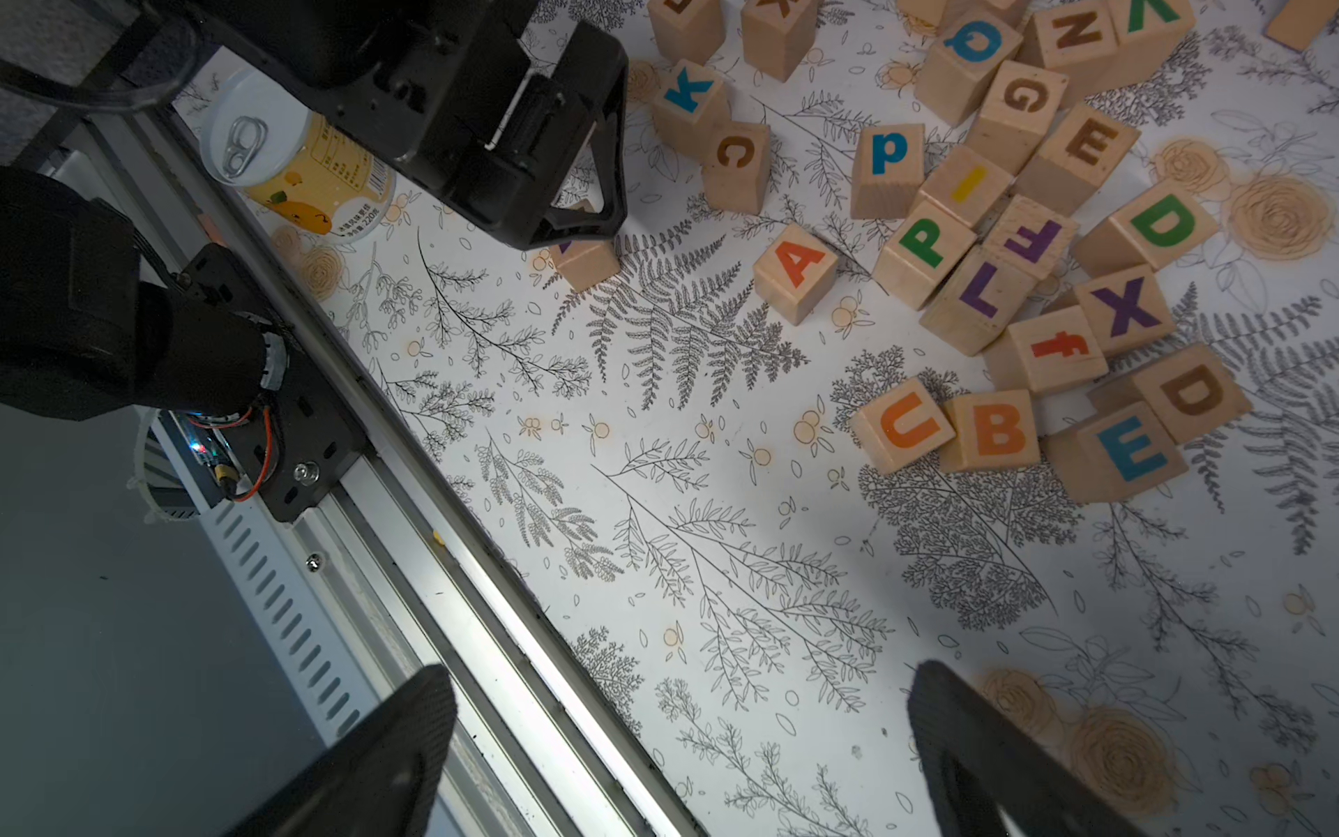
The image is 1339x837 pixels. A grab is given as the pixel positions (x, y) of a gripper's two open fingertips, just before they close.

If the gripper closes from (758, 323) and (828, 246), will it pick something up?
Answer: Yes

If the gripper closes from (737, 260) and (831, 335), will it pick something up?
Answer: Yes

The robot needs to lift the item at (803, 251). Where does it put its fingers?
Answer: [[741, 273], [848, 293]]

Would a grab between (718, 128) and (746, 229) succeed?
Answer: No

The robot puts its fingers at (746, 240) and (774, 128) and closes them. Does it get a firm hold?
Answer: Yes

